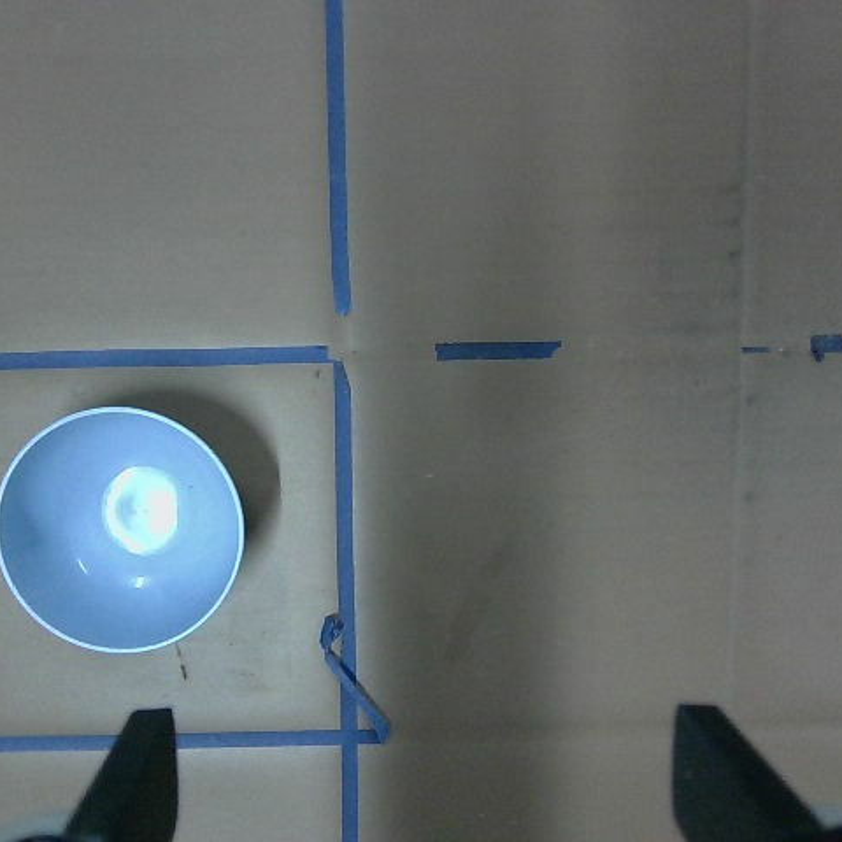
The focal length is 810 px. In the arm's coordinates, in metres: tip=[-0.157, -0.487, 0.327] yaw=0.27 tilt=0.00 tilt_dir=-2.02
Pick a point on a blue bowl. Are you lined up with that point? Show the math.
Blue bowl: at (118, 507)
Where the gripper would land: (387, 460)
Error right in the image ≈ -0.164 m
Error up in the image ≈ -0.027 m
Image right, in the arm's axes = (cos(yaw), sin(yaw)) = (cos(0.27), sin(0.27)) = (0.964, 0.267)
Image up, in the arm's axes = (-sin(yaw), cos(yaw)) = (-0.267, 0.964)
Move = error right · image right + error up · image up = -0.164 · (0.964, 0.267) + (-0.027) · (-0.267, 0.964) = (-0.151, -0.070) m
Target = tip + move = (-0.157, -0.487) + (-0.151, -0.070) = (-0.308, -0.557) m
Length of the move = √((-0.151)² + (-0.070)²) = 0.166 m
Lined up (within 0.02 m)? 0.166 ≥ 0.02, so no
